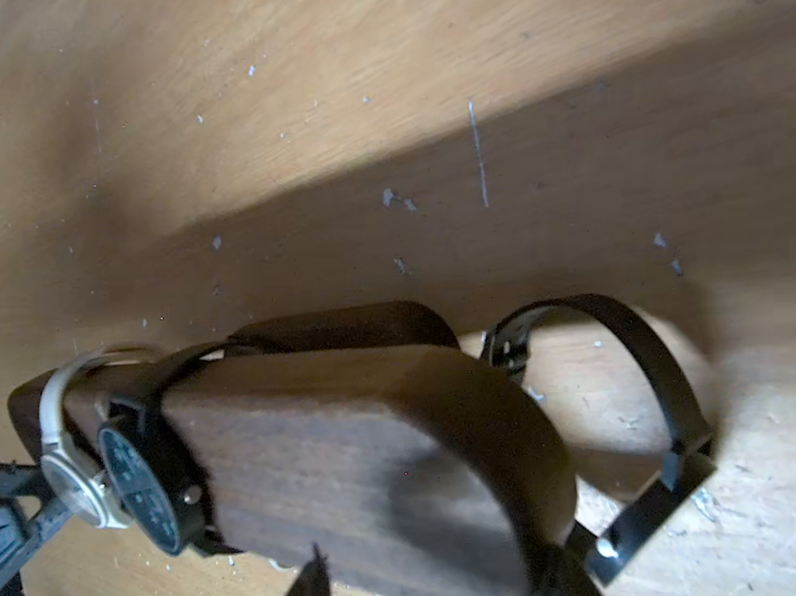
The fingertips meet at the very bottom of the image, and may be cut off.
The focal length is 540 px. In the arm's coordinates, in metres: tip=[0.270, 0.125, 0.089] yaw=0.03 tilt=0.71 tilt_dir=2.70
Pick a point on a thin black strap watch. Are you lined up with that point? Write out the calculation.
Thin black strap watch: pixel (669, 406)
Where the gripper would land if it went straight down: (434, 582)
Offset right in the image ≈ 0.025 m
Offset up in the image ≈ 0.019 m
Image right, in the arm's axes = (cos(yaw), sin(yaw)) = (cos(0.03), sin(0.03)) = (1.000, 0.030)
Image up, in the arm's axes = (-sin(yaw), cos(yaw)) = (-0.030, 1.000)
Move = offset right · image right + offset up · image up = 0.025 · (1.000, 0.030) + 0.019 · (-0.030, 1.000) = (0.024, 0.020) m
New position = tip + move = (0.270, 0.125) + (0.024, 0.020) = (0.294, 0.145) m
Length of the move = √(0.024² + 0.020²) = 0.031 m
Lined up (within 0.02 m)? 0.031 ≥ 0.02, so no
